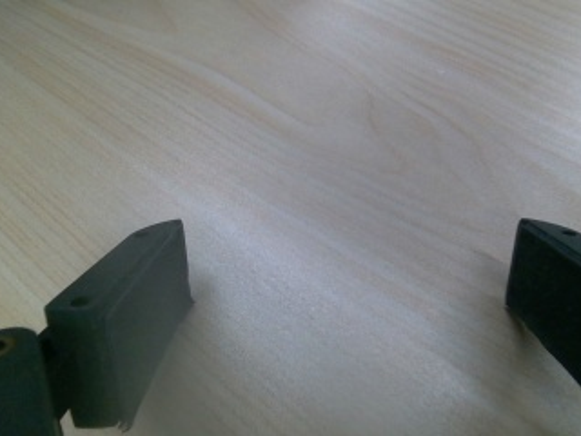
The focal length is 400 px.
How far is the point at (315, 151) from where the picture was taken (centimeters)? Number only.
12.4

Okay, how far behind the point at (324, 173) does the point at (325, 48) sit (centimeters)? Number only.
2.6

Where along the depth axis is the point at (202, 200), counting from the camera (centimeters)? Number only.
11.8

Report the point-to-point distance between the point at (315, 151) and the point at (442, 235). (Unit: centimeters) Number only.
4.6

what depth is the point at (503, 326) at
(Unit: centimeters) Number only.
9.5

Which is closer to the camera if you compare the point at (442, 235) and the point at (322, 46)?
point at (442, 235)

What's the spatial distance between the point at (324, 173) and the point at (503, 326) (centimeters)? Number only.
6.4

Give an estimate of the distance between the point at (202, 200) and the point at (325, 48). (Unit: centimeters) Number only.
7.5

